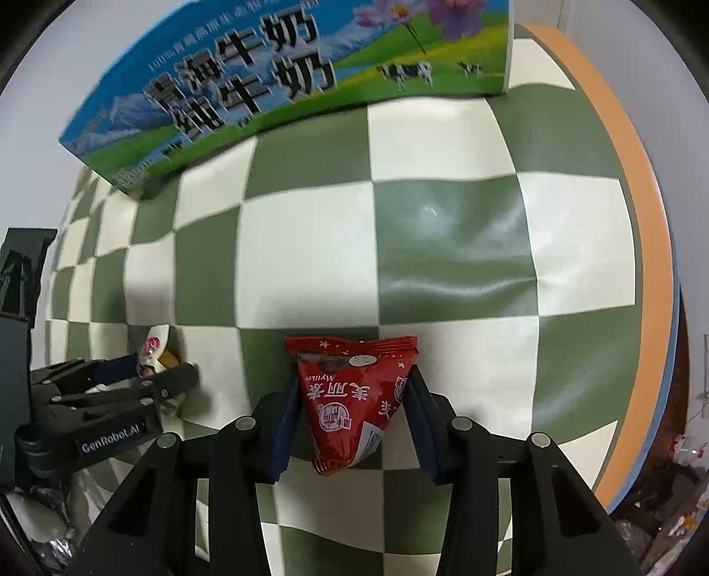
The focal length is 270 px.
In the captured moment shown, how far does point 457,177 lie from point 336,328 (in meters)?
0.10

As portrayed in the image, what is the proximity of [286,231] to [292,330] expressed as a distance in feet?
0.17

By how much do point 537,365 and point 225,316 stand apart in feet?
0.55

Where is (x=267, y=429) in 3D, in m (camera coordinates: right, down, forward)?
(-0.026, 0.040, 0.075)

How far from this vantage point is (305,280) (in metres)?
0.13

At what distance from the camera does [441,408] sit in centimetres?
8.2

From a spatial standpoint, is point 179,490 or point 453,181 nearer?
point 179,490

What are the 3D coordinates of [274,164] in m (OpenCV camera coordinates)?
(-0.047, -0.082, 0.146)

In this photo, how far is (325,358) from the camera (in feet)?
0.37

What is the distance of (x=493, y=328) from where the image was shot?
0.11 meters

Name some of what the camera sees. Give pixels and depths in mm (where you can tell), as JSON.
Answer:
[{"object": "red packet", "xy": [350, 398], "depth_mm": 95}, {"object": "milk box", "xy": [283, 80]}]

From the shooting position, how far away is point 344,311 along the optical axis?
0.13m

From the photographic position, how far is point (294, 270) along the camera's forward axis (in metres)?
0.14

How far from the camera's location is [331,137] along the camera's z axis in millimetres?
138

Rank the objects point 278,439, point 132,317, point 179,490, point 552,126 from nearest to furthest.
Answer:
point 179,490, point 278,439, point 552,126, point 132,317

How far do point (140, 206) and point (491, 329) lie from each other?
0.926 ft

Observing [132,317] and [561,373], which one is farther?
[132,317]

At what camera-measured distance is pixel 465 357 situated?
11.3cm
